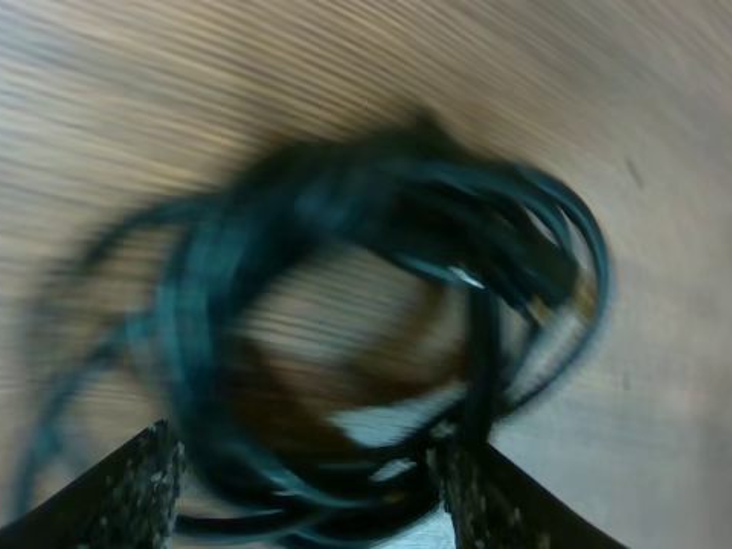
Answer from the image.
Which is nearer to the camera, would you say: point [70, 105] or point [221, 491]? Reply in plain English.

Of point [70, 105] and point [221, 491], the shallower in depth is point [70, 105].

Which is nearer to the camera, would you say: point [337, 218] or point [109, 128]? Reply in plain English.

Of point [337, 218] and point [109, 128], the shallower in depth is point [109, 128].

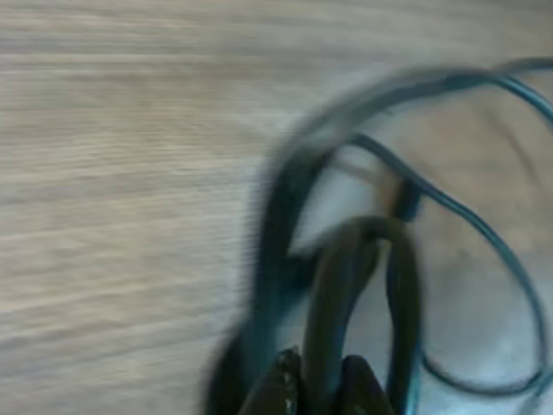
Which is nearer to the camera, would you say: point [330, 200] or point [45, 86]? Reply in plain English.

Of point [330, 200] and point [45, 86], the shallower in depth is point [45, 86].

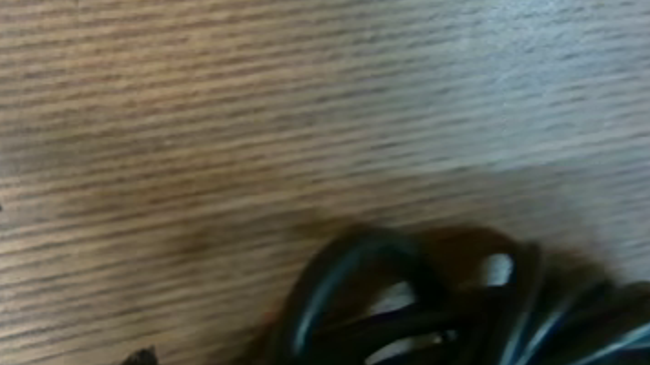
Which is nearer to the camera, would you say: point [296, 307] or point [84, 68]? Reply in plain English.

Of point [296, 307] and point [84, 68], the shallower in depth is point [84, 68].

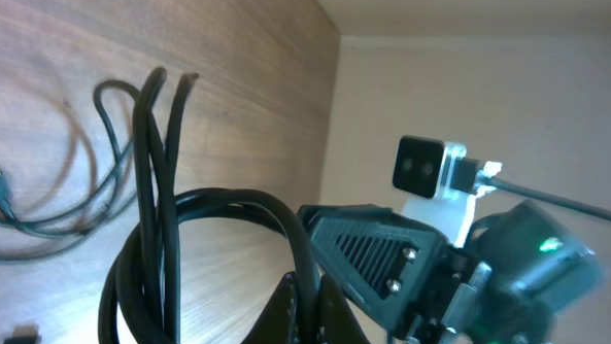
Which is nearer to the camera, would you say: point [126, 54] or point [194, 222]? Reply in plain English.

Of point [126, 54] and point [194, 222], the shallower in depth is point [126, 54].

